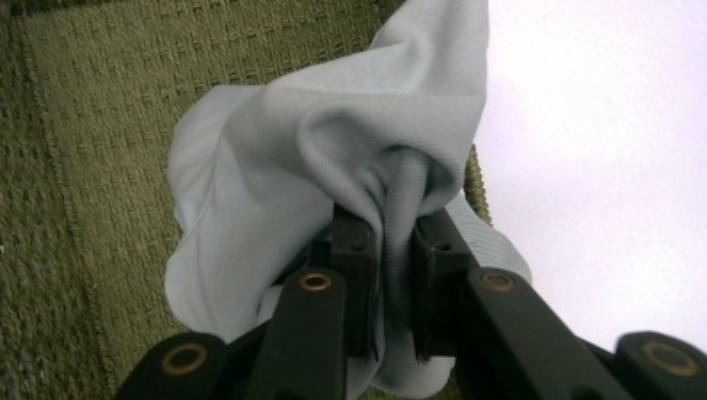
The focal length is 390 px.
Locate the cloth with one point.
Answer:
(324, 164)

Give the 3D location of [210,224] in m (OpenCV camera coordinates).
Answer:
(-0.050, 0.009, 0.133)

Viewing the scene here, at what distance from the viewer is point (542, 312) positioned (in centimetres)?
6.3

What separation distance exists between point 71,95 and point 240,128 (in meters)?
0.227

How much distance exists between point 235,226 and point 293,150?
4.6 cm

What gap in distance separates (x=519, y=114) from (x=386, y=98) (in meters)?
0.233

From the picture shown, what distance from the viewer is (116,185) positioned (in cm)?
26.6

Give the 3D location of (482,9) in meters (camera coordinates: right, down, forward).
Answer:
(0.035, -0.052, 0.106)

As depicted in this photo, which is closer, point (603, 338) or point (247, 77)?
point (247, 77)

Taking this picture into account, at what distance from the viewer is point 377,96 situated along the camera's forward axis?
0.094m

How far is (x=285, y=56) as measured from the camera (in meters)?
0.269

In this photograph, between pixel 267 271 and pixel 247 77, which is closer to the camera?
pixel 267 271

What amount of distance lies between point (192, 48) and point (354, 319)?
0.827ft

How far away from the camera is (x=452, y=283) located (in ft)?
0.251

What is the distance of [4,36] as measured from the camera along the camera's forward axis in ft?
0.791

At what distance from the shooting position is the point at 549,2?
28.8 centimetres

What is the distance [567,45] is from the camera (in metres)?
0.291

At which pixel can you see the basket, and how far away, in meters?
[75,164], 0.264 meters

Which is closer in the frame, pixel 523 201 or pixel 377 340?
pixel 377 340
